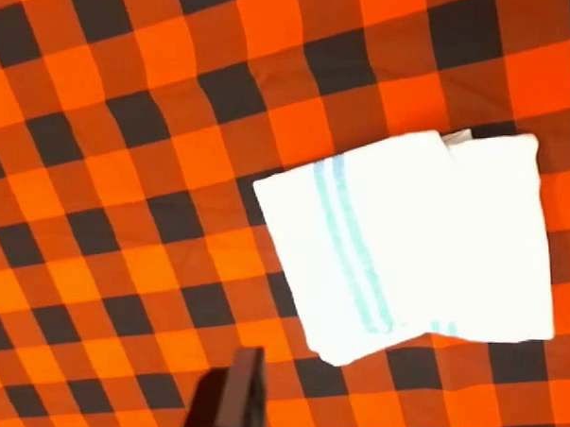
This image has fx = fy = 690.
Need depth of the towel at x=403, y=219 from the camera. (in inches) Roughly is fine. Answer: 18 inches
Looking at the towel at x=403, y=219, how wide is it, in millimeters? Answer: 187 millimeters
